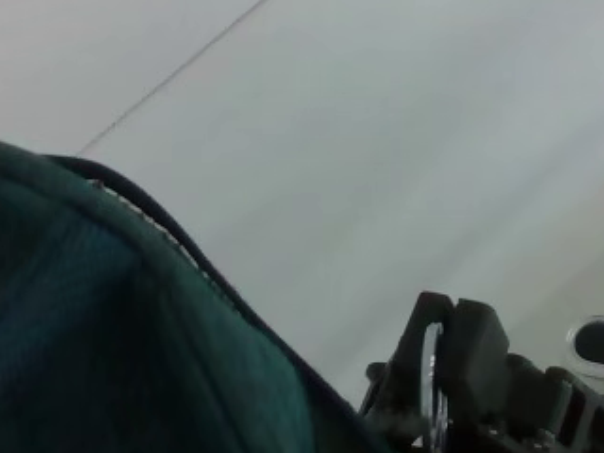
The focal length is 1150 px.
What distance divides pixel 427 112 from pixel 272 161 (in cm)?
16.5

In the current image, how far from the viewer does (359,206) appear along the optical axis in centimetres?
97.1

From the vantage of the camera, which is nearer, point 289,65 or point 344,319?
point 289,65

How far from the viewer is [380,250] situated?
3.530 feet

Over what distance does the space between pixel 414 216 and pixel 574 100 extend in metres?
0.201

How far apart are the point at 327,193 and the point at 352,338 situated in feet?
1.110

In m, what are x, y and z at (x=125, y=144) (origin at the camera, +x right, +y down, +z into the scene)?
(-0.103, -0.048, 0.682)

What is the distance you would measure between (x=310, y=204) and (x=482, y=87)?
7.02 inches

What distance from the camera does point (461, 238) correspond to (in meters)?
1.209

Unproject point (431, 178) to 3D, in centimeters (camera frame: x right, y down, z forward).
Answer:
(11.6, -4.3, 102.8)

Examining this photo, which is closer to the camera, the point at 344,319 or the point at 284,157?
the point at 284,157

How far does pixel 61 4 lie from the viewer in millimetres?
564

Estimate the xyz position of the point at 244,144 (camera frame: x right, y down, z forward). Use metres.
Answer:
(-0.038, -0.055, 0.771)

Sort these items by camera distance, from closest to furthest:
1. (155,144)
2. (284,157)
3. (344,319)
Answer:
1. (155,144)
2. (284,157)
3. (344,319)

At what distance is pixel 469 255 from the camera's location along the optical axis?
1268 millimetres

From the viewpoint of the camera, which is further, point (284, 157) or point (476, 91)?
point (476, 91)

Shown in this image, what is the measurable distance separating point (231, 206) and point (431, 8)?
196 mm

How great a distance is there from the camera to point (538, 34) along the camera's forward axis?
0.948m

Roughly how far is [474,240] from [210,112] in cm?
58.8

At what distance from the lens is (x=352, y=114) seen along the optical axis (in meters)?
0.837

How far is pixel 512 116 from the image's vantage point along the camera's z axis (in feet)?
3.417

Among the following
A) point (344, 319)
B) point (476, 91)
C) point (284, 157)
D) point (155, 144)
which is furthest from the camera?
point (344, 319)

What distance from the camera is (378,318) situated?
4.010 ft
